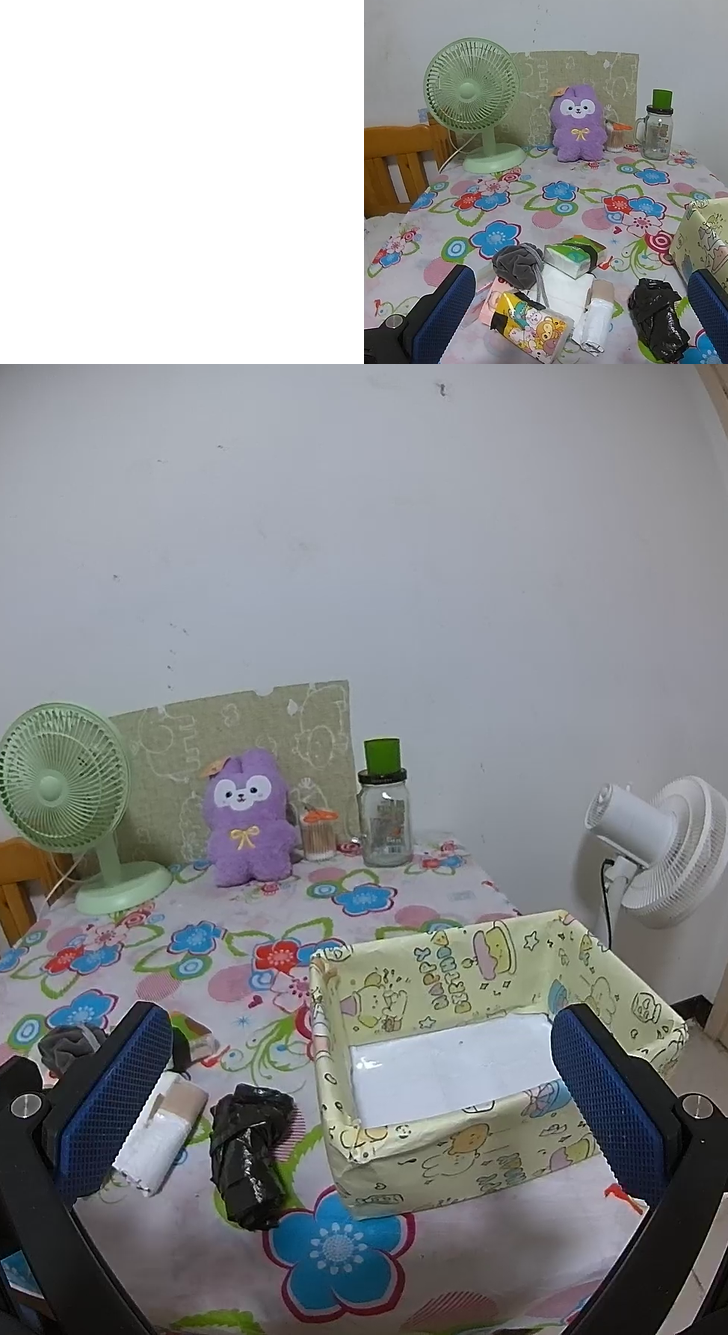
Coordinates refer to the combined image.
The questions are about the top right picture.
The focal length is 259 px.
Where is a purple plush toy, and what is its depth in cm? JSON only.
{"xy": [578, 123], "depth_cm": 63.1}
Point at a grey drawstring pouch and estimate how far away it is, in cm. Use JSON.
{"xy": [518, 267], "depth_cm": 26.6}
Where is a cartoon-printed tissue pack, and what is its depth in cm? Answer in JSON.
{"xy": [532, 328], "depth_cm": 21.2}
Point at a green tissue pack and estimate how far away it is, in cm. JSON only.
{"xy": [572, 260], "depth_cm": 29.2}
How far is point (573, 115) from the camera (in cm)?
63.4
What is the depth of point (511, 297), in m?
0.229
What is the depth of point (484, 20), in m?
0.568
